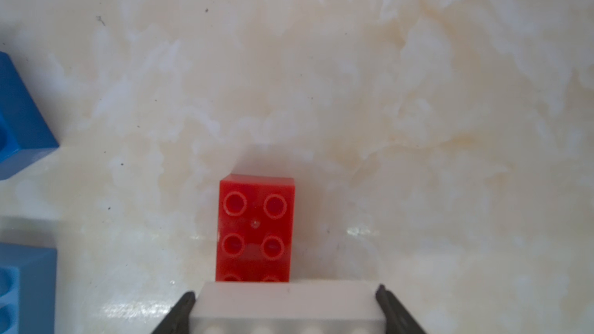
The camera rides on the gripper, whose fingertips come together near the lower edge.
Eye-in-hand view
Counting only the direction the gripper points, the red brick at 254,228 is ahead of the jaw tips by 2.1cm.
With the gripper as reference, the red brick at 254,228 sits to the left.
Aiming the end effector at the red brick at 254,228 requires, in the camera image, a move up.
